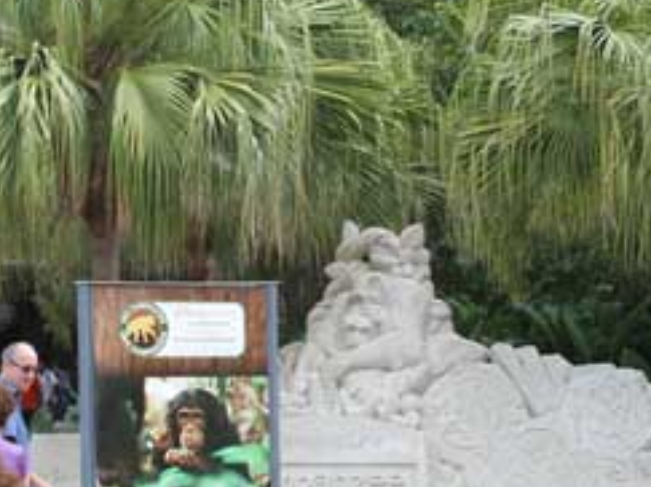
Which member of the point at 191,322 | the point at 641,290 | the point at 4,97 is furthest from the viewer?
the point at 641,290

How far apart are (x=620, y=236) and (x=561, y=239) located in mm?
497

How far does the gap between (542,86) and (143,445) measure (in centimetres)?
623

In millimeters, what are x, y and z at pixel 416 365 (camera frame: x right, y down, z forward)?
(562, 752, 12737)

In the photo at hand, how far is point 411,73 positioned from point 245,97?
7.70ft

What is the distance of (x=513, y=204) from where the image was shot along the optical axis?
13.7 meters

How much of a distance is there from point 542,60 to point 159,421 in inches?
240

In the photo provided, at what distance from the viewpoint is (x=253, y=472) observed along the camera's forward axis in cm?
760

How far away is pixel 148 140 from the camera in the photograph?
43.0ft

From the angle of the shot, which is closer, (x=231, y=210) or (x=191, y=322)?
(x=191, y=322)

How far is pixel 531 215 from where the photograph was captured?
1369 cm

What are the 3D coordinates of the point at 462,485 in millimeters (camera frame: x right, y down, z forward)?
(814, 1446, 12326)

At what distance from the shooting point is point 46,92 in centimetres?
1307

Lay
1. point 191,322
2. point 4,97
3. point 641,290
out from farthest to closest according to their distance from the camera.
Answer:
point 641,290
point 4,97
point 191,322

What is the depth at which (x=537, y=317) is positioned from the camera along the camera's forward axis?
17.6 metres

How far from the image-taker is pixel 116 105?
13121 mm

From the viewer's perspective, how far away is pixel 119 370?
24.1ft

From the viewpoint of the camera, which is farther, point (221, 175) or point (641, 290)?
point (641, 290)

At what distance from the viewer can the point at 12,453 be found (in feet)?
27.3

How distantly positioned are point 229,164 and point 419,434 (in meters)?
2.31

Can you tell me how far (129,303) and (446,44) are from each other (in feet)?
44.3

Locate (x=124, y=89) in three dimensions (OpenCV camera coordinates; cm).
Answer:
(-129, -99, 1317)
